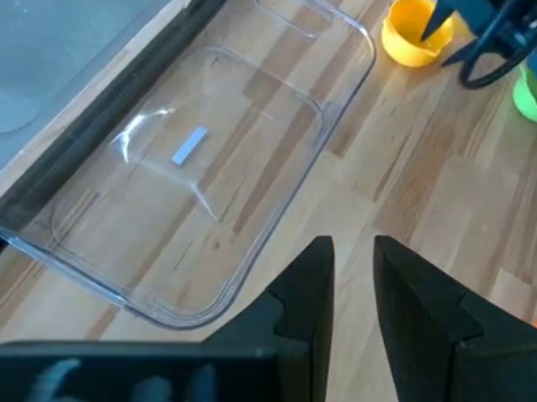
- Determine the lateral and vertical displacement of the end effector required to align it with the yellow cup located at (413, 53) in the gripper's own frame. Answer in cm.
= right 8.5; up 3.3
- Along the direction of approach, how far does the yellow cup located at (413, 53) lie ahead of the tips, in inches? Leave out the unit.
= 14.1
